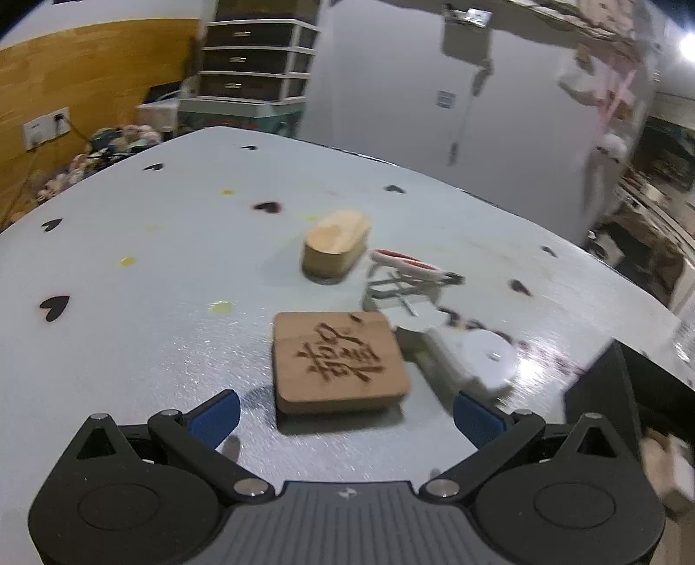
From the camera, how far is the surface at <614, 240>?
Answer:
about 81.2 cm
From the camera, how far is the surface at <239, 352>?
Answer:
about 19.8 cm
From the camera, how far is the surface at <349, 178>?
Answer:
about 43.8 cm
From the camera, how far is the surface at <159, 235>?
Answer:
about 26.7 cm
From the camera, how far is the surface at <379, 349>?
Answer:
about 19.5 cm
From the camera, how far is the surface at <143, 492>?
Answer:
about 5.1 cm
